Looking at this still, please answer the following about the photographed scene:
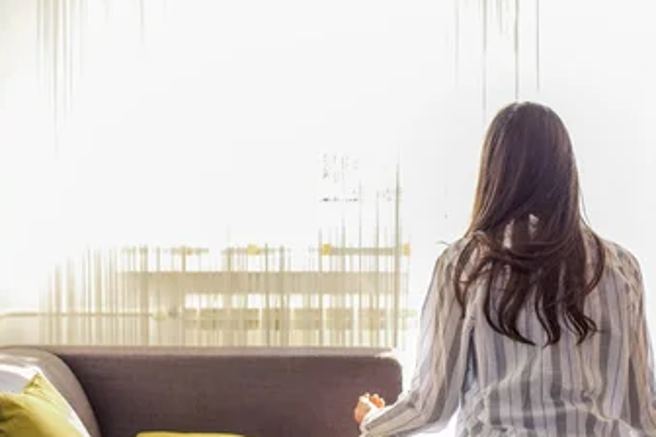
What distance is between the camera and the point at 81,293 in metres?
4.67

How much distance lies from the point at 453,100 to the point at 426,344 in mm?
1260

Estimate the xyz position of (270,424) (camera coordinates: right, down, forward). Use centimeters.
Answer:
(-14, 50, 417)

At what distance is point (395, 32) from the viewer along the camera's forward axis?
4629mm

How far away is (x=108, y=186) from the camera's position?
4.68m

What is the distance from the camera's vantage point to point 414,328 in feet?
15.1

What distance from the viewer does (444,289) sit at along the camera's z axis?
3433 millimetres

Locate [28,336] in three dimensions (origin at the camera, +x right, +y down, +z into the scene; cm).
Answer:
(-82, 32, 469)

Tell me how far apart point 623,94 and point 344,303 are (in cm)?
96

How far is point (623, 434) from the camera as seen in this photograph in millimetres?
3388

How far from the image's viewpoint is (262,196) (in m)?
4.65

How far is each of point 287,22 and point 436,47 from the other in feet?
1.34

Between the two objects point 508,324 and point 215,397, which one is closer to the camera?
point 508,324

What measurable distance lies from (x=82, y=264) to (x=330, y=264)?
0.67 meters

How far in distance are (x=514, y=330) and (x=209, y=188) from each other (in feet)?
4.98

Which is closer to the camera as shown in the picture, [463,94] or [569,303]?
[569,303]

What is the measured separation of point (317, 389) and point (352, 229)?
1.92 ft

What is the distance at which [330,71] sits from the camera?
4643 millimetres

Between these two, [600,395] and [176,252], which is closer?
[600,395]

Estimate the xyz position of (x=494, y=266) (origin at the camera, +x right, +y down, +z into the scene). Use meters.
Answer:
(0.33, 0.09, 3.37)

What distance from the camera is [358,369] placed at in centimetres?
422
